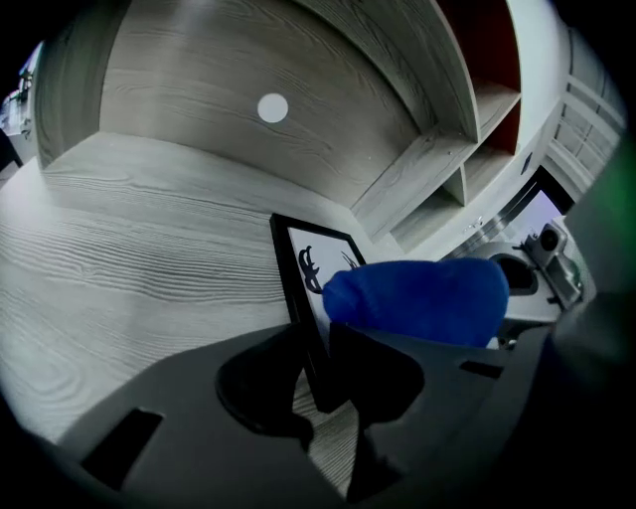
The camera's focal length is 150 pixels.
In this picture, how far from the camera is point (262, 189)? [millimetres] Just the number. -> 224
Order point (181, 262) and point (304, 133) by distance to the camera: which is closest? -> point (181, 262)
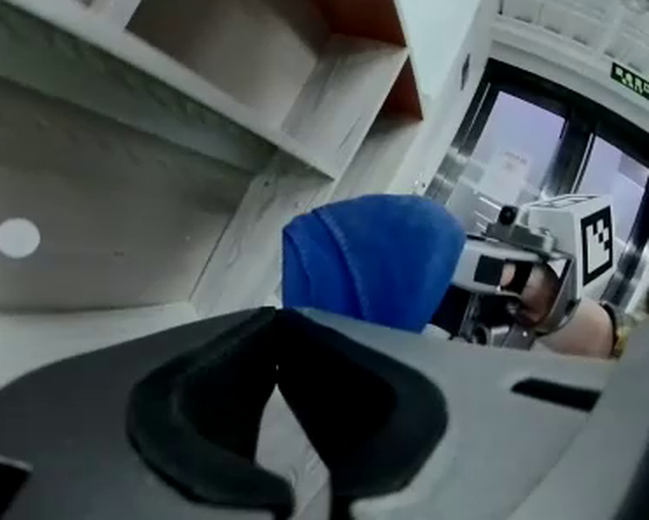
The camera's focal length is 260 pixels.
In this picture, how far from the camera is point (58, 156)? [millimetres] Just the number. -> 164
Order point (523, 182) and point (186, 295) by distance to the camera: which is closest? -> point (186, 295)
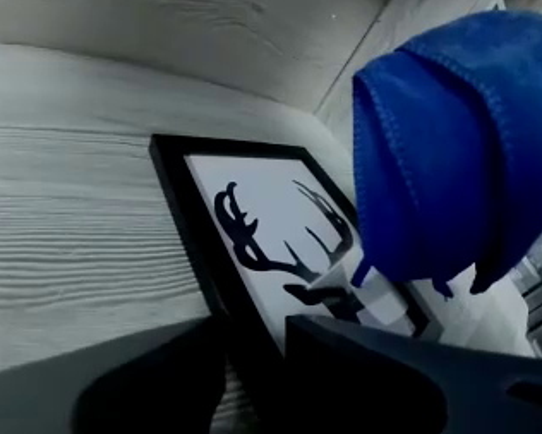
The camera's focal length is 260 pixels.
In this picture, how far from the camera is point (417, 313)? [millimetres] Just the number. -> 176
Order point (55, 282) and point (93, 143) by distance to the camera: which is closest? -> point (55, 282)
